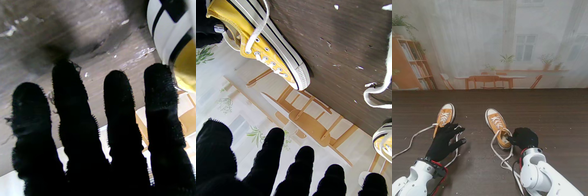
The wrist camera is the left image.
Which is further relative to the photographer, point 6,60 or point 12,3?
point 6,60

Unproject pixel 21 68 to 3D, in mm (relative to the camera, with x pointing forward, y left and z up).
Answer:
(98, 43, 17)

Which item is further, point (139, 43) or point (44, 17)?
point (139, 43)

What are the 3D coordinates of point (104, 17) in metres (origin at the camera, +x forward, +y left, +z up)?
(0.089, -0.004, 0.043)

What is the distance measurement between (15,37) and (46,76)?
40 mm

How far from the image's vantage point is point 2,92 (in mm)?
113

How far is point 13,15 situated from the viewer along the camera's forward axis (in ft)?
0.225

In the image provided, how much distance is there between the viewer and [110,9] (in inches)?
3.35

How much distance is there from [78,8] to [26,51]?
34mm

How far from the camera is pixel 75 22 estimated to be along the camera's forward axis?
0.274 ft

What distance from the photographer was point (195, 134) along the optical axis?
38.0cm

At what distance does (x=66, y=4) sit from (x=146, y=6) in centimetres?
4.9

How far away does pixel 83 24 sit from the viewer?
0.087m

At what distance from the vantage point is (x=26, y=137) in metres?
0.089

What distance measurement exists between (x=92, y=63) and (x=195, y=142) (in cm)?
37.5

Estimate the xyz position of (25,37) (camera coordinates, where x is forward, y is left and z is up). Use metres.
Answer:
(0.080, 0.033, 0.028)

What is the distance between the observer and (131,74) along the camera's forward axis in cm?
18.6

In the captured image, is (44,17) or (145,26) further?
(145,26)

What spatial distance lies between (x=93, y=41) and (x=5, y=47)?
4.7cm

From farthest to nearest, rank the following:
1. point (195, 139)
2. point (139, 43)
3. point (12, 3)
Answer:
point (195, 139), point (139, 43), point (12, 3)

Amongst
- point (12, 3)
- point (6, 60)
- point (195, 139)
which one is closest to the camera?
point (12, 3)

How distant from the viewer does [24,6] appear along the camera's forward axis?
0.067 meters
